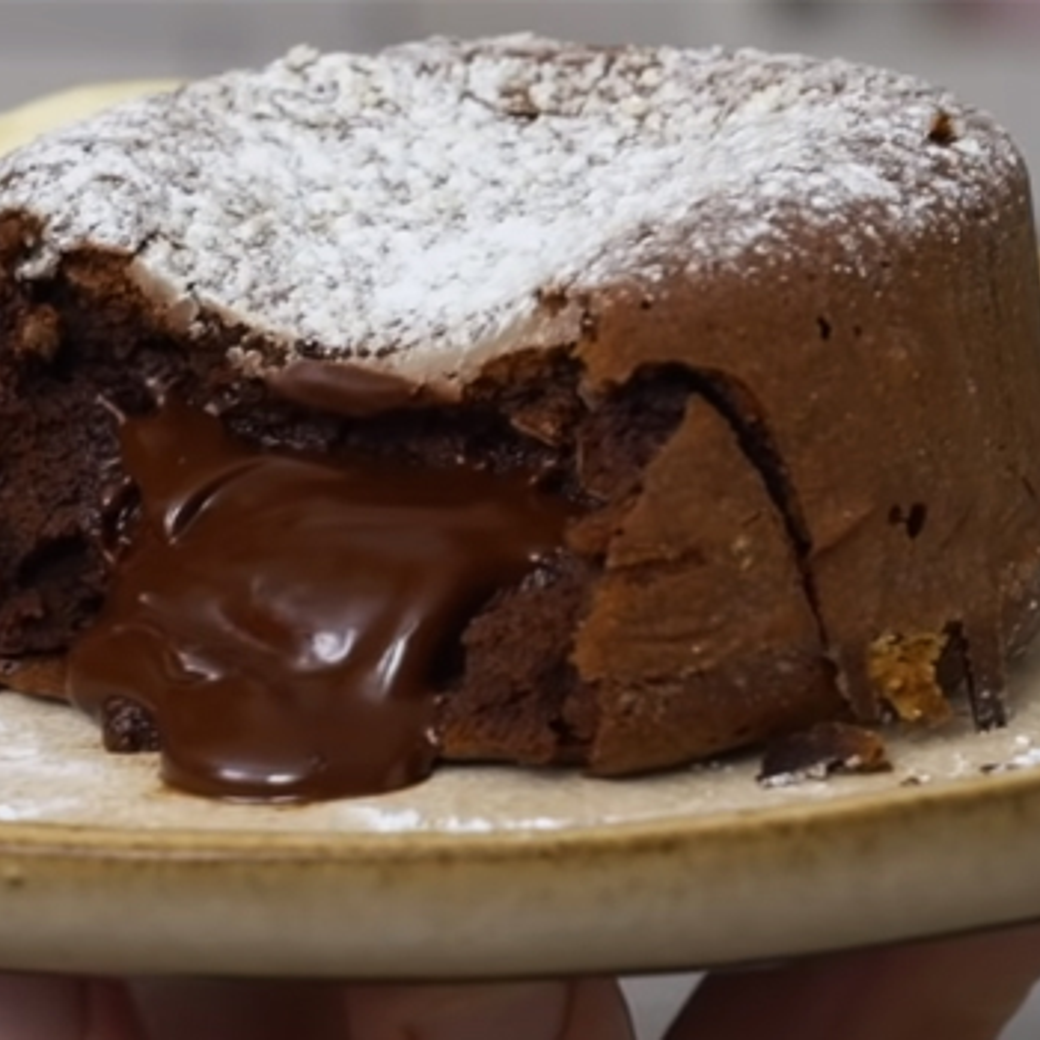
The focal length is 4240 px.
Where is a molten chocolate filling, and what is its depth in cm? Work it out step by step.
Position in the image: (295, 607)
Edges: (69, 667), (563, 530)
Size in pixels = sqrt((563 - 69)^2 + (667 - 530)^2) = 513 px
True size: about 3.2 cm
Depth = focal length * true size / size in pixels = 4240 * 3.2 / 513 = 26.4 cm
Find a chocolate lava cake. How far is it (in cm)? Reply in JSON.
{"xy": [482, 420], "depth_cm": 26.9}
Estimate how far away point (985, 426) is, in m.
0.27
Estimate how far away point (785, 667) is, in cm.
26.0
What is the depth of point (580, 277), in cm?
26.0
